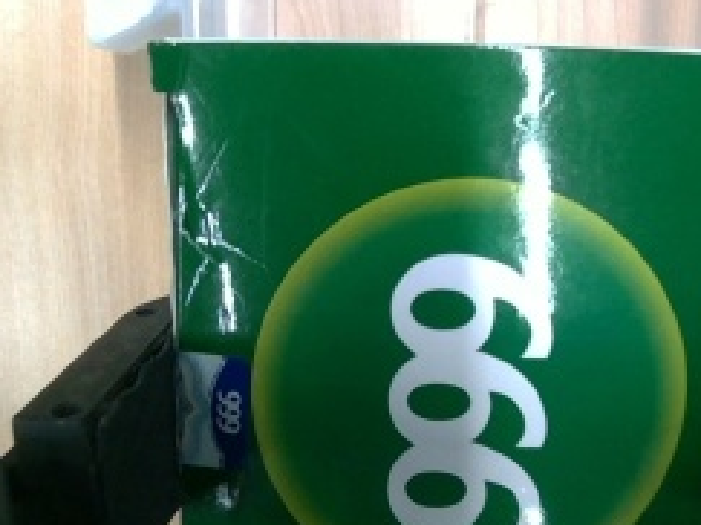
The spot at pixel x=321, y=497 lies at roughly 3.2 inches from the camera.
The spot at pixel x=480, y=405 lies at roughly 3.1 inches from the camera.
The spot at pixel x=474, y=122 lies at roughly 2.9 inches from the camera.
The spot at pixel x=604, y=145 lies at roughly 2.9 inches from the camera.
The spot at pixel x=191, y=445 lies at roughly 3.3 inches from the camera.
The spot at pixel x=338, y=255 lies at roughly 3.1 inches from the camera.
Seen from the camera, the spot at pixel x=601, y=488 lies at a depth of 3.1 inches.
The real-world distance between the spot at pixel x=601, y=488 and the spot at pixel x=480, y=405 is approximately 0.8 inches.
